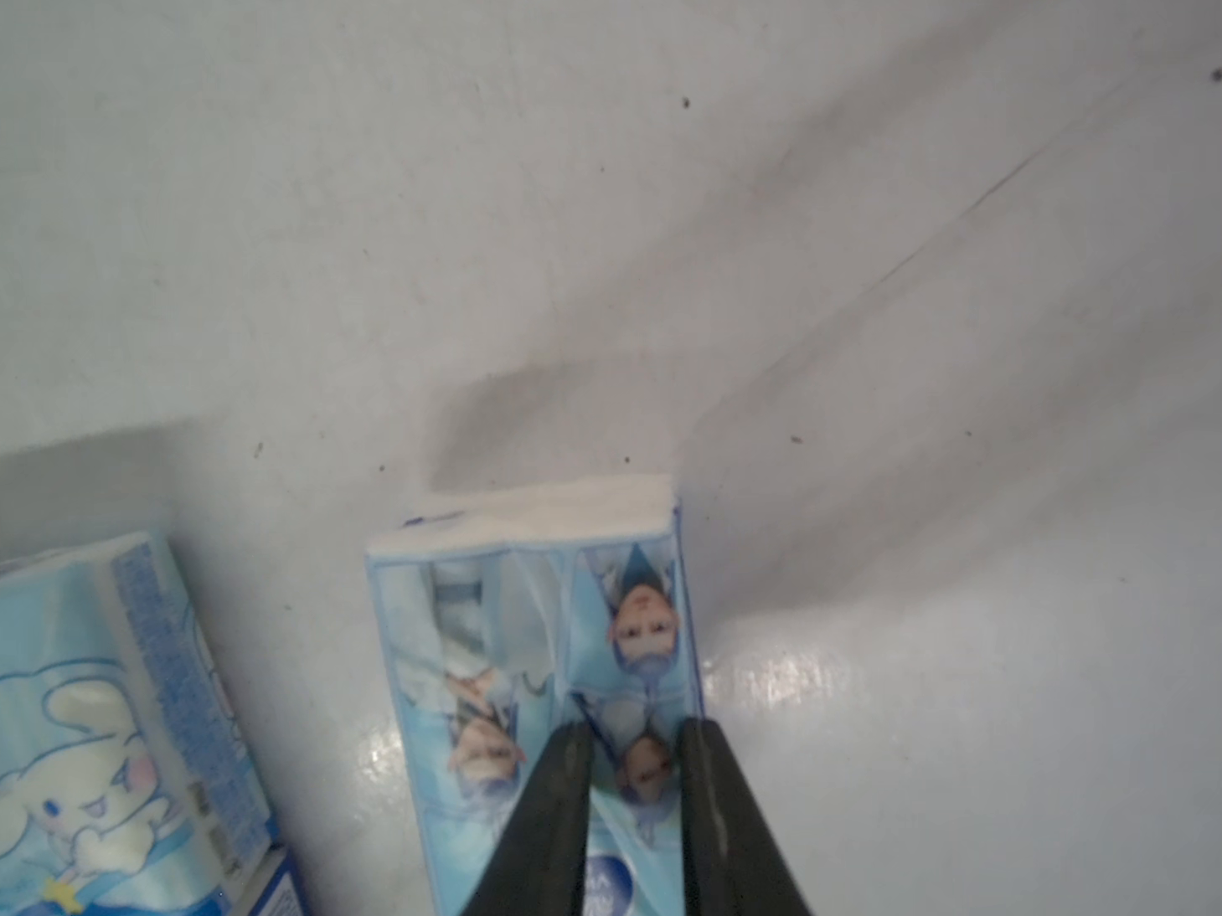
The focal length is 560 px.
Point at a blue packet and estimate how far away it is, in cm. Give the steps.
Location: (532, 605)
Opposite edges: (403, 737), (701, 697)
Size in pixels = √((701 - 403)² + (737 - 697)²) = 301 px
True size ≈ 4.9 cm
Depth = focal length · true size / size in pixels = 560 · 4.9 / 301 = 9.1 cm
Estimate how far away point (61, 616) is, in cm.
9.5
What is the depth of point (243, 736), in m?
0.124
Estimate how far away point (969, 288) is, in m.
0.098
